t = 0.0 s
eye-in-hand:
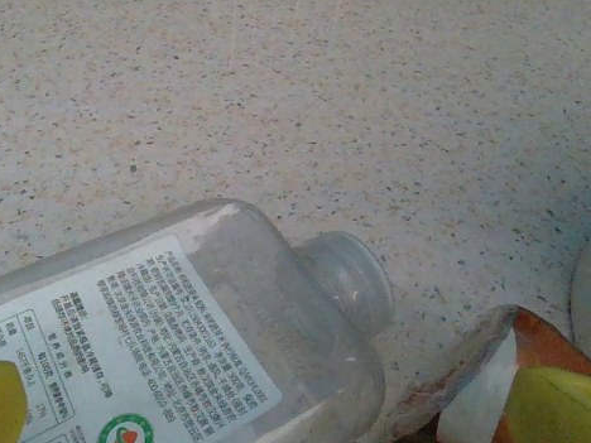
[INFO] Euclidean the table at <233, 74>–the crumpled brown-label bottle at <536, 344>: 23.4 centimetres
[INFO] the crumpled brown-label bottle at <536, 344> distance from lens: 13.1 centimetres
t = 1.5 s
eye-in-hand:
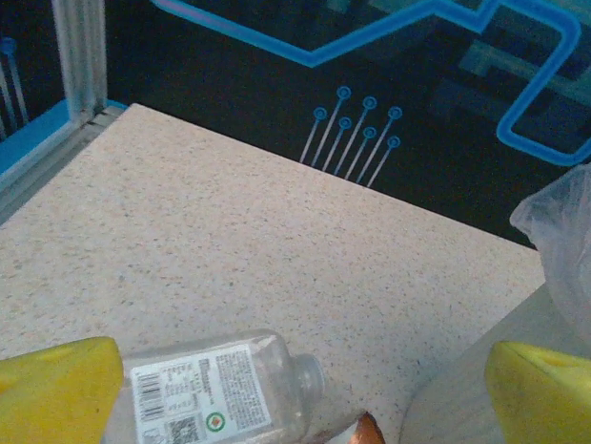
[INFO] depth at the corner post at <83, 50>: 47.7 centimetres
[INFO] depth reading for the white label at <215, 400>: 25.4 centimetres
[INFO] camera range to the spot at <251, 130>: 54.0 centimetres
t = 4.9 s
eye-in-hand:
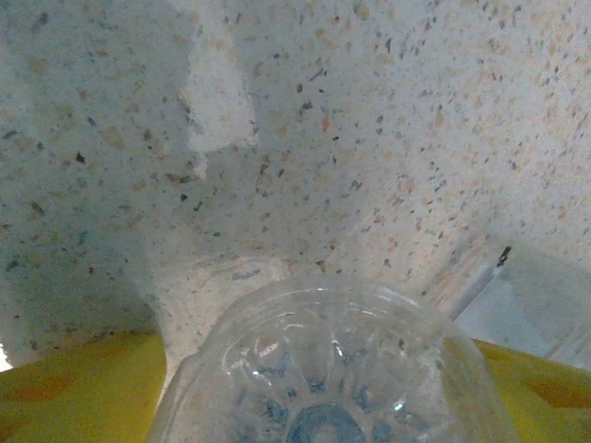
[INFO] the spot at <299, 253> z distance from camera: 10.5 centimetres
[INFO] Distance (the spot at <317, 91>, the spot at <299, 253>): 4.4 centimetres
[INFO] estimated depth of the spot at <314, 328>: 9.6 centimetres
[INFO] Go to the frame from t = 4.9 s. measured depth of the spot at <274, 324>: 9.7 centimetres
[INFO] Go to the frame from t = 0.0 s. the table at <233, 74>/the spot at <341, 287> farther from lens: the table at <233, 74>
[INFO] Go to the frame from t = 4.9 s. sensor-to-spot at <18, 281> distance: 7.6 centimetres
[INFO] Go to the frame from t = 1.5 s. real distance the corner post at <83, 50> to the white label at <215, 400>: 46.6 centimetres
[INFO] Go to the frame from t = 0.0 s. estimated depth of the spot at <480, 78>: 33.8 centimetres
